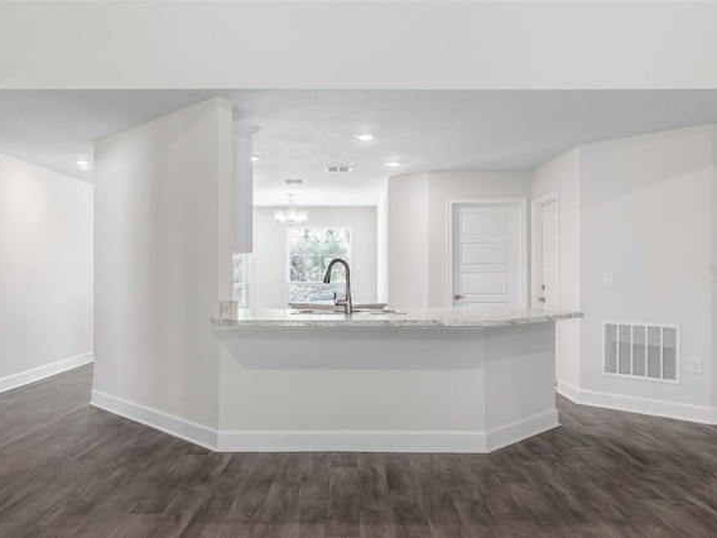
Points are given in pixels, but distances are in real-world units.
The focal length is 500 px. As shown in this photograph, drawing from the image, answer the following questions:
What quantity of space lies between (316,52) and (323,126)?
37.0 inches

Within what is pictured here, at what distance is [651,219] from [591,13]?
1991mm

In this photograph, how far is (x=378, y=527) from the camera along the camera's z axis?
2.41 metres

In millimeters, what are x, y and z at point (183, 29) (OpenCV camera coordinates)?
(-1130, -1545, 3229)

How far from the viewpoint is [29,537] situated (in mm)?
2299

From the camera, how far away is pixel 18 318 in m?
5.21

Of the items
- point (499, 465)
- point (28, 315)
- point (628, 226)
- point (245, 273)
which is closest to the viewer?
point (499, 465)

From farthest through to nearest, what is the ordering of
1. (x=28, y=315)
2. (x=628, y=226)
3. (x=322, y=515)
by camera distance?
(x=28, y=315) → (x=628, y=226) → (x=322, y=515)

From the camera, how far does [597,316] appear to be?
15.4ft

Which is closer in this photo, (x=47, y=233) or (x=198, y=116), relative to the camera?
(x=198, y=116)

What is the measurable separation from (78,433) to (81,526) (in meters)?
1.57

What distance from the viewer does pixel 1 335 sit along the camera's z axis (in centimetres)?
499

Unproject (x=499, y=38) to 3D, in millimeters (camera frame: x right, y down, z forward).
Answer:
(908, -1488, 3265)

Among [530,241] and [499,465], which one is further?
[530,241]

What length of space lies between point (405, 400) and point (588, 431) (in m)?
1.56

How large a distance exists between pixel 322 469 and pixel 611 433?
226cm

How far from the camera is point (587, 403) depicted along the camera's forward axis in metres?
4.70

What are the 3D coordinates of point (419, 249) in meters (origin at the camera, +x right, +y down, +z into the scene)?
(0.76, -0.24, 6.27)

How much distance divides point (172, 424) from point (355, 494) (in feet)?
5.55

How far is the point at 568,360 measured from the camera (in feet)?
16.5

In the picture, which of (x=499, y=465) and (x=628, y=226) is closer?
(x=499, y=465)

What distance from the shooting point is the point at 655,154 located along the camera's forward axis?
173 inches

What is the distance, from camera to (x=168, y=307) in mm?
3787
